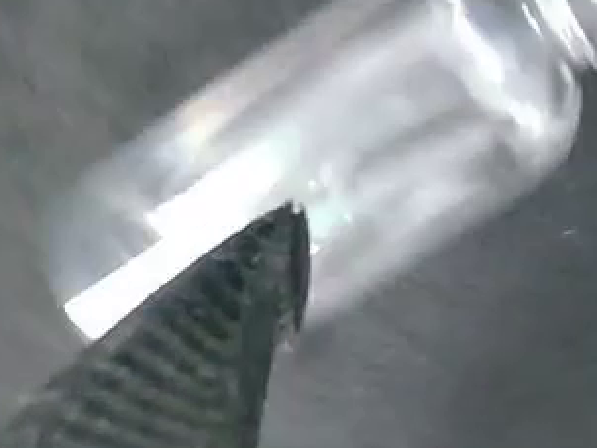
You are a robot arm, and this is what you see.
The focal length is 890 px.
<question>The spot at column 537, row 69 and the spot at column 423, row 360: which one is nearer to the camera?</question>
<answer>The spot at column 537, row 69</answer>
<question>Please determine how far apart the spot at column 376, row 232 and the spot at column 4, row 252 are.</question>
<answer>3.3 inches</answer>
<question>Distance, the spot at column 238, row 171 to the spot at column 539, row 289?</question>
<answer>2.7 inches</answer>
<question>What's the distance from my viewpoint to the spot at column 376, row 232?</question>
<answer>7.5 inches</answer>
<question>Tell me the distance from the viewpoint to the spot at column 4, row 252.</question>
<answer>8.1 inches</answer>
